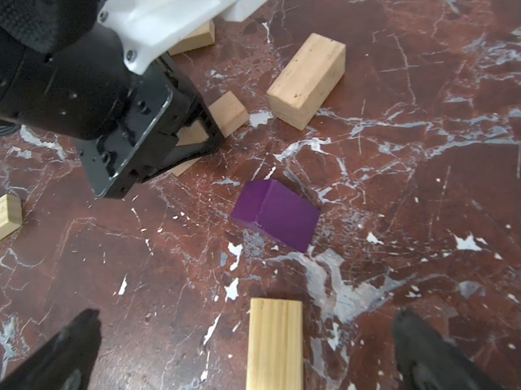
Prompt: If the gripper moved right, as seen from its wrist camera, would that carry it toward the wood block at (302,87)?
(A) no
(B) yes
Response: (B) yes

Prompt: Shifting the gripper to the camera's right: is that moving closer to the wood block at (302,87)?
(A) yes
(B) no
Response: (A) yes

